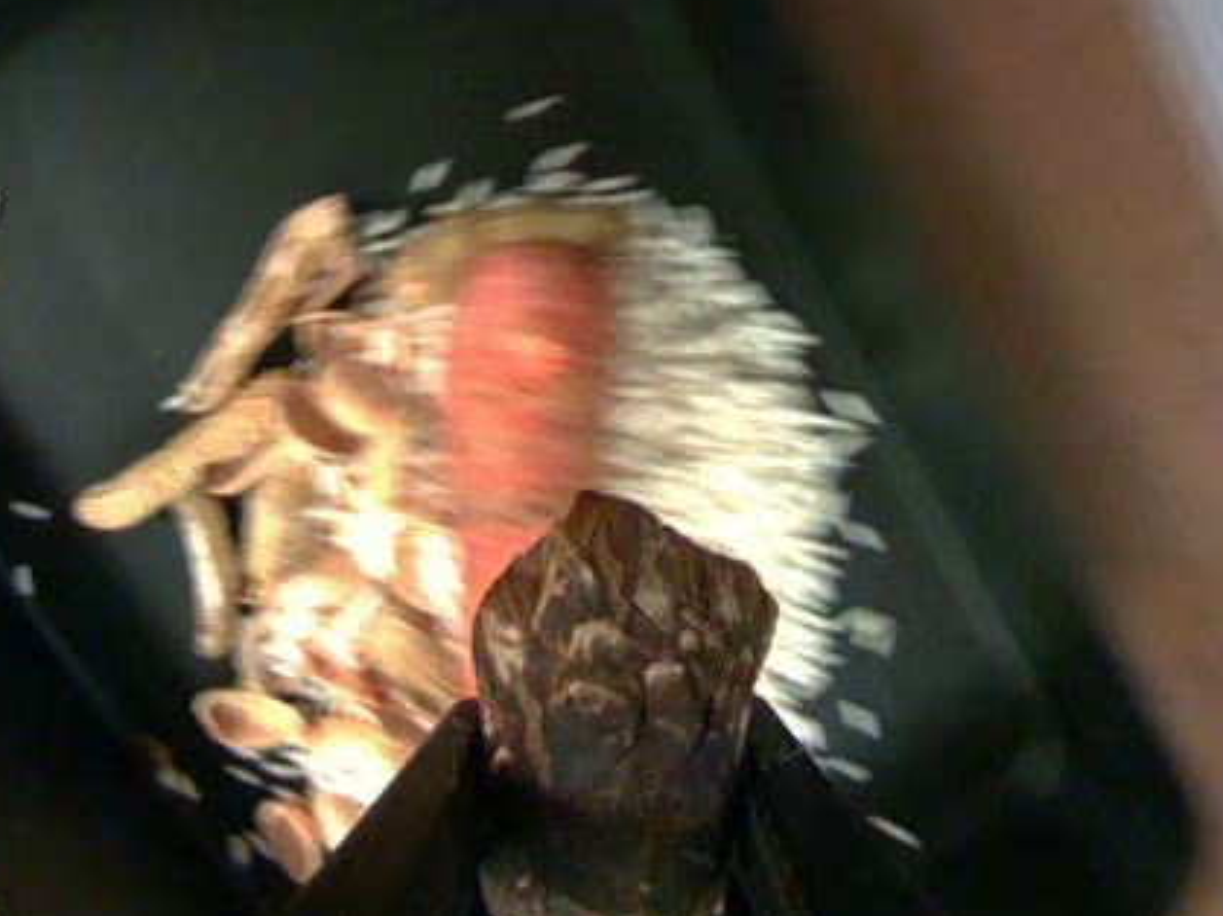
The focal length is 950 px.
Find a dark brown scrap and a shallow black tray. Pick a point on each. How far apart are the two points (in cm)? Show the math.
Dark brown scrap: pixel (626, 622), depth ≈ 8.5 cm
Shallow black tray: pixel (237, 48), depth ≈ 17.4 cm
Gap in the image plane ≈ 11.1 cm
Depth gap = 17.4 − 8.5 = 8.9 cm
Distance = √(gap in the image plane² + depth gap²) = √(11.1² + 8.9²) = 14.2 cm
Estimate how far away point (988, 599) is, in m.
0.201
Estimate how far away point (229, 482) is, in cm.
18.2
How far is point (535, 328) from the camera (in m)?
0.167
